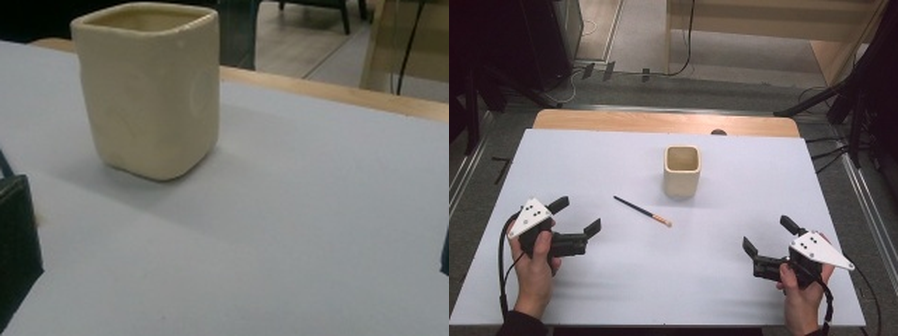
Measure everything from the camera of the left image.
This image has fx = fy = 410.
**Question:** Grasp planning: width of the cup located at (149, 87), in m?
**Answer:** Something like 0.096 meters.

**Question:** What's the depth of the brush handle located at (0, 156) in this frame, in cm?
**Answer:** 33.3 centimeters.

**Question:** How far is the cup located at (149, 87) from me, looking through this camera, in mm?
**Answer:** Approximately 257 millimeters.

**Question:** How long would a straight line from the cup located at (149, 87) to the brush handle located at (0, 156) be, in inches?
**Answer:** approx 6.2 inches

